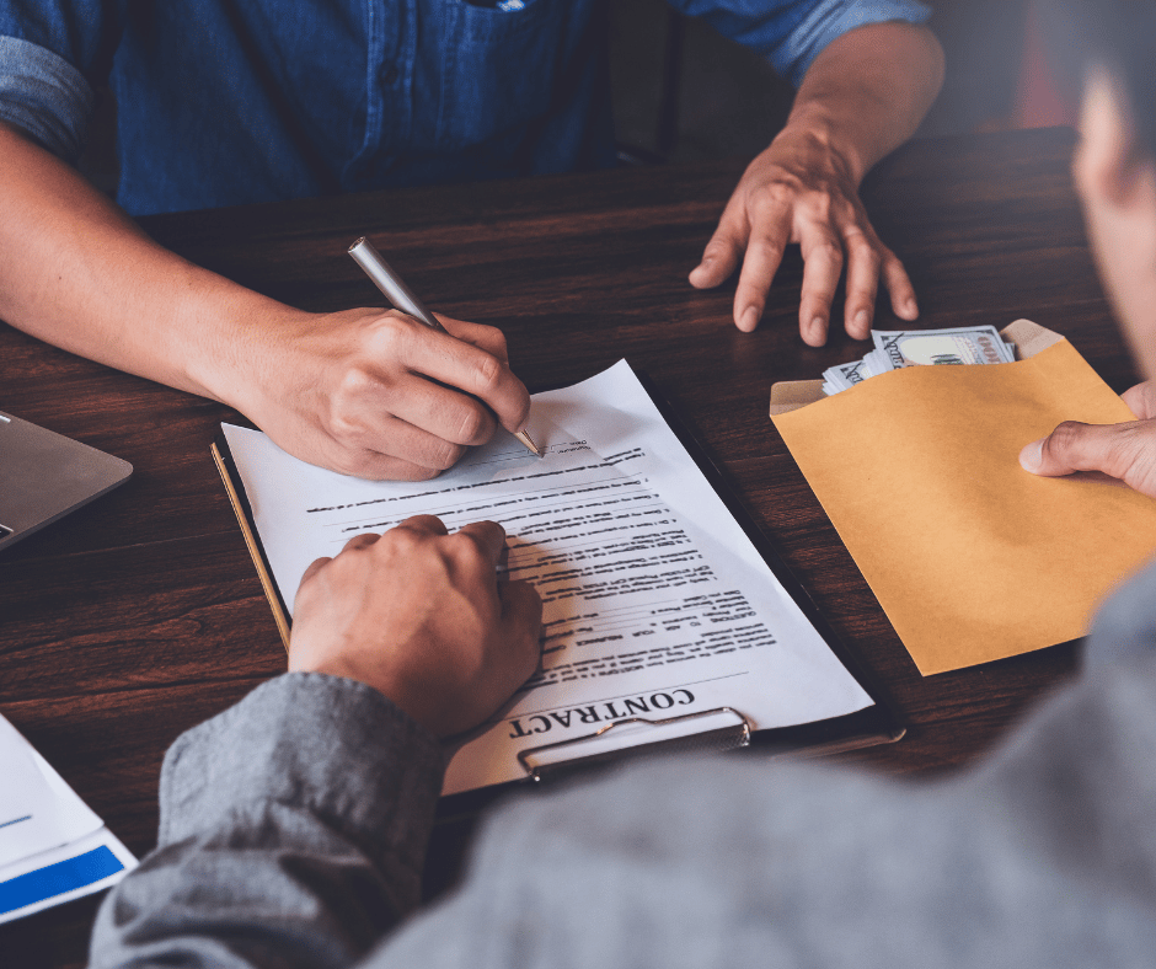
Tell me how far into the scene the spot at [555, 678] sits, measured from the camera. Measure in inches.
It's 24.3 inches away.
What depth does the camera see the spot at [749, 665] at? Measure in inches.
Its depth is about 24.6 inches.
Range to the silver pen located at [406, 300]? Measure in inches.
29.3 inches or so.
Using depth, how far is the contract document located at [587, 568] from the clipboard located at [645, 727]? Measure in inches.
4.0 inches
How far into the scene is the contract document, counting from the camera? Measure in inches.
Somewhere near 26.4 inches.
